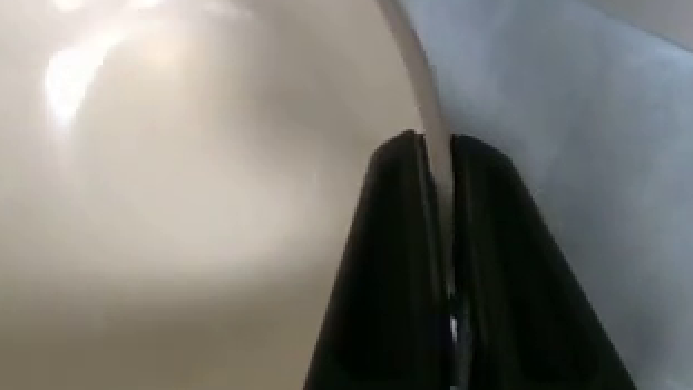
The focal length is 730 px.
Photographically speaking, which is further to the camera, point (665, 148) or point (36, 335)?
point (665, 148)

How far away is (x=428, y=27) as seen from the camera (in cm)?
68.6

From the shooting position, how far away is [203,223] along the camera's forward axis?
0.623 ft

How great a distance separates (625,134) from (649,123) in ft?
0.076

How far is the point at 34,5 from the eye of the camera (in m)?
0.185

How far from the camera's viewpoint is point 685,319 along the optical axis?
63.6 centimetres

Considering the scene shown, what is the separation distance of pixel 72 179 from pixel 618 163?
0.550 m

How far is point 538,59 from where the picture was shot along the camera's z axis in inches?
25.90

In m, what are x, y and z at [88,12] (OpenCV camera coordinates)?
(-0.065, -0.046, 0.186)

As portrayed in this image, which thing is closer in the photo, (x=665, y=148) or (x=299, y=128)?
(x=299, y=128)

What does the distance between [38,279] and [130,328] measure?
2.7 cm

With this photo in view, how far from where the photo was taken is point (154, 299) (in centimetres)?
19.0

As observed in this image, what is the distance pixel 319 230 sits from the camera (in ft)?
0.583

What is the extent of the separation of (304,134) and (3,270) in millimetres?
85

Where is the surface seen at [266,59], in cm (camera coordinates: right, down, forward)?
(-1.9, -3.3, 17.6)

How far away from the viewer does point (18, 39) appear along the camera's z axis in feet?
0.617

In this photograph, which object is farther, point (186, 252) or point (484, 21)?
point (484, 21)

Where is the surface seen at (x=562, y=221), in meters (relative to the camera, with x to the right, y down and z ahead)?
(0.199, 0.024, 0.660)

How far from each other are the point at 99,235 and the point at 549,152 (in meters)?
0.530

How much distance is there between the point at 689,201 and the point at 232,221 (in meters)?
0.555

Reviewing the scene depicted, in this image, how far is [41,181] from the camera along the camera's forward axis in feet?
0.641
